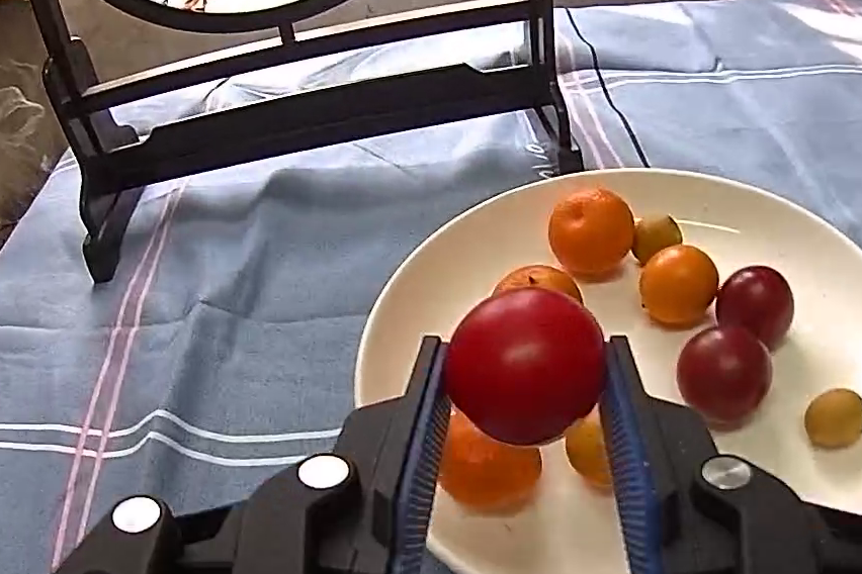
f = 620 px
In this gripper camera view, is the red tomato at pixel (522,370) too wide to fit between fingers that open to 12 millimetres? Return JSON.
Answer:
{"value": true}
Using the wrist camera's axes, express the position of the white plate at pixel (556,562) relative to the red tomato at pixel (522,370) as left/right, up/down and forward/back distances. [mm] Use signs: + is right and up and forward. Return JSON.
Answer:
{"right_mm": 13, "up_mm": -105, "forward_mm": 100}
